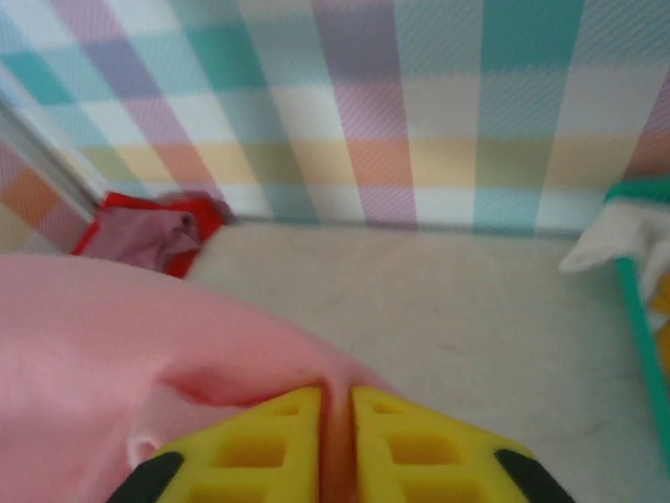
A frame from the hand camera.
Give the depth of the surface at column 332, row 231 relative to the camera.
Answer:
That's 70.1 cm.
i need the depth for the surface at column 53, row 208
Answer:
I'd say 82.2 cm.
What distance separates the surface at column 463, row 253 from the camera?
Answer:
About 61.3 cm from the camera.
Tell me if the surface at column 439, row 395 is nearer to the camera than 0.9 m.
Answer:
yes
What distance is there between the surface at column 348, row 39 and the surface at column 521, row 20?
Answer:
My estimate is 17.8 cm.
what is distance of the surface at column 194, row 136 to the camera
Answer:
Depth: 65.0 cm.
